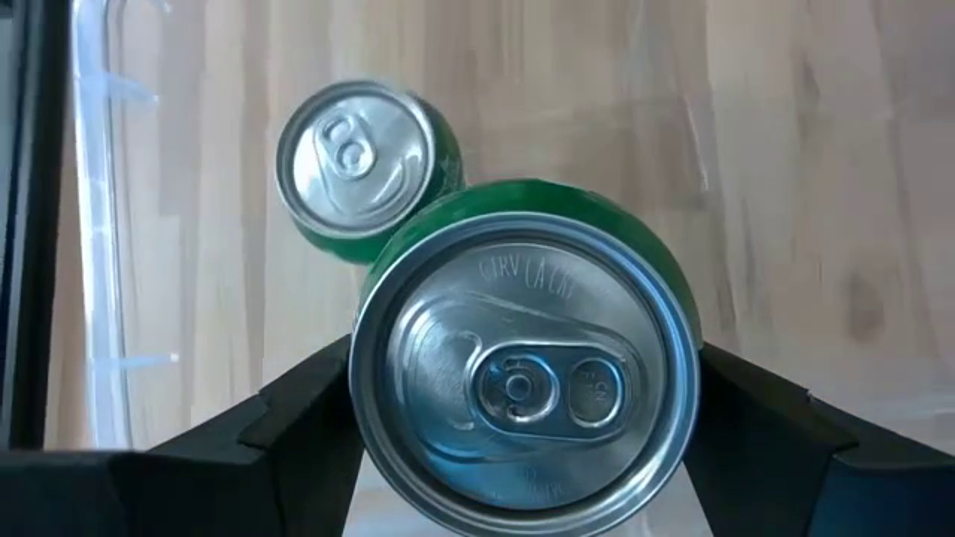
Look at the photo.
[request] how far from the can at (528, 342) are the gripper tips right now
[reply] about 1.0 inches
